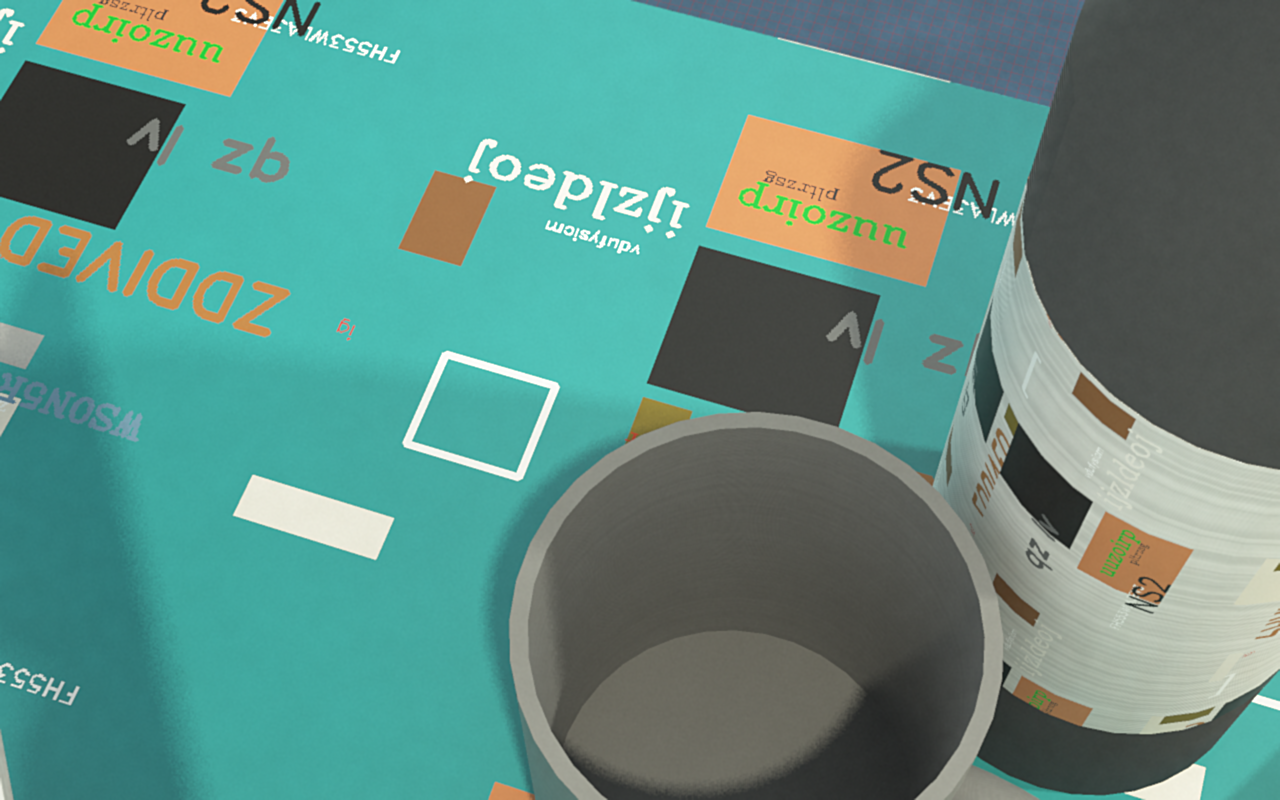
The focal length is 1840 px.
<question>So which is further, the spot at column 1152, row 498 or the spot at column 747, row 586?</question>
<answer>the spot at column 747, row 586</answer>
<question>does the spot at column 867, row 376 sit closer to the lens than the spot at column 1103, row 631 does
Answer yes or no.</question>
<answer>no</answer>
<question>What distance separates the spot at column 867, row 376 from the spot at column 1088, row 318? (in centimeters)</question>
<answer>approximately 18.0 centimeters</answer>
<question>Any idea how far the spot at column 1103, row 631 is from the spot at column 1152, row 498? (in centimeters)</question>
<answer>approximately 4.9 centimeters</answer>
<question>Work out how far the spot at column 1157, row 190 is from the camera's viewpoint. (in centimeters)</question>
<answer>approximately 22.6 centimeters</answer>
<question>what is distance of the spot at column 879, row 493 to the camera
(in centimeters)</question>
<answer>approximately 32.0 centimeters</answer>
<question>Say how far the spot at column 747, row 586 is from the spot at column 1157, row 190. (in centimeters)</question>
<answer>approximately 16.8 centimeters</answer>
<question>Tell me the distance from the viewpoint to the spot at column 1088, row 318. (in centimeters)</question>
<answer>approximately 25.3 centimeters</answer>
